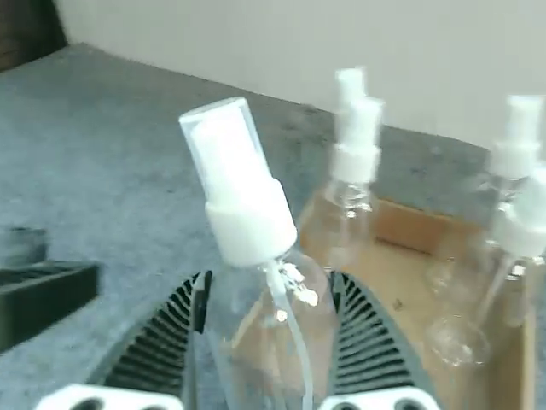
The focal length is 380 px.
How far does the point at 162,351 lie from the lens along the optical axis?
0.274ft

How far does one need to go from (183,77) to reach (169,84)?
0.027 metres

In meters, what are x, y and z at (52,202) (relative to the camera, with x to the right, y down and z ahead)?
(-0.215, -0.003, 0.361)

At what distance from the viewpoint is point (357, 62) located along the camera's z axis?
41.7cm

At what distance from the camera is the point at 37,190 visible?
14.70 inches

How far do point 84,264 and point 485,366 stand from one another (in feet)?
0.764

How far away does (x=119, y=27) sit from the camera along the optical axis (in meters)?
0.576

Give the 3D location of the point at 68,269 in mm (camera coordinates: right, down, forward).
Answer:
(-80, 24, 144)

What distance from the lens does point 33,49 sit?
0.609 m

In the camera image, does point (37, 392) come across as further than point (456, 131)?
No

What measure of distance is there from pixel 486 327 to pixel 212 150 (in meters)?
0.204

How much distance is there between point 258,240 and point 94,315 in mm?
225

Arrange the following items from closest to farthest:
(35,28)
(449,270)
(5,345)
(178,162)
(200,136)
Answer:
(200,136) → (5,345) → (449,270) → (178,162) → (35,28)

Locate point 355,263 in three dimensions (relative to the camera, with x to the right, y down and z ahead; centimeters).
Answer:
(5.7, 4.5, 29.9)

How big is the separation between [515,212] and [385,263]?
0.136m

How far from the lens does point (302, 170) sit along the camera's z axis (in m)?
0.387

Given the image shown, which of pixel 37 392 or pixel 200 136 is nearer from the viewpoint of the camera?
pixel 200 136

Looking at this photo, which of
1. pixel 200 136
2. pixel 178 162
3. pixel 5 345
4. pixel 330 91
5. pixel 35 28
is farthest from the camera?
pixel 35 28

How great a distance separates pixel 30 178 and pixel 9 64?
0.323m

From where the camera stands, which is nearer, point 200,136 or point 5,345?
point 200,136

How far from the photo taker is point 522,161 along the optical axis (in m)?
0.198

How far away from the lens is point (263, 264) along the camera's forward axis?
10.3cm

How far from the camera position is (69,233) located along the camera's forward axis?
33.0 centimetres
